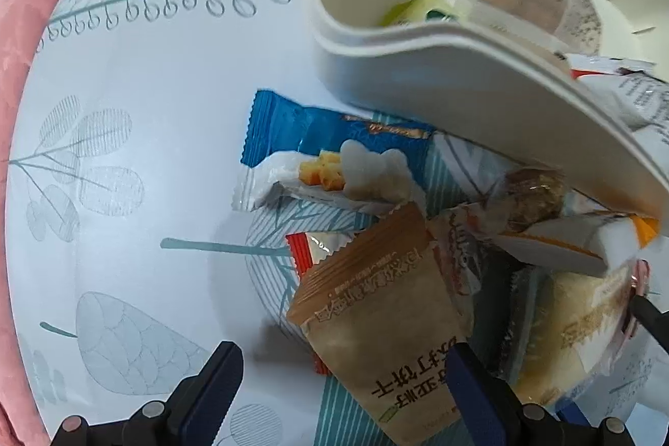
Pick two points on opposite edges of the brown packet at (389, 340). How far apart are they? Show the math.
Actual size ≈ 5.3 cm
Edge pixels: (337, 379), (451, 295)
Size in the image = √((451 - 337)² + (379 - 295)²) = 142 px
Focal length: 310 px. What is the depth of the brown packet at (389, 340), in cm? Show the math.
Distance from the camera = focal length × actual size / size in the image = 310 × 5.3 / 142 = 11.6 cm
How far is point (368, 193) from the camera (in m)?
0.107
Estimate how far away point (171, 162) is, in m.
0.110
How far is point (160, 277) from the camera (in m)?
0.119
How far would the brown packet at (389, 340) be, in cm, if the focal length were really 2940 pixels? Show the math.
Distance from the camera = focal length × actual size / size in the image = 2940 × 5.3 / 142 = 109.7 cm
